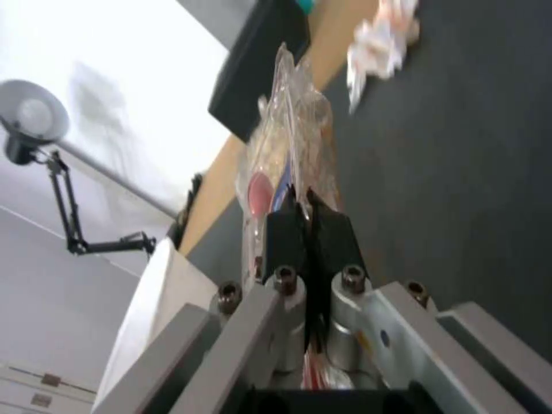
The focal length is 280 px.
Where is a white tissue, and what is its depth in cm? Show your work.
Pixel: (376, 53)
Edge pixels: (354, 40), (401, 66)
Apparent size = √((401 − 354)² + (66 − 40)²) = 54 px
True size ≈ 5.0 cm
Distance from the camera = focal length × true size ÷ apparent size = 280 × 5.0 ÷ 54 = 25.9 cm
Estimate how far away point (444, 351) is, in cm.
6.1
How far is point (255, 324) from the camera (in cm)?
7.2
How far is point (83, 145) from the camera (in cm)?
85.6
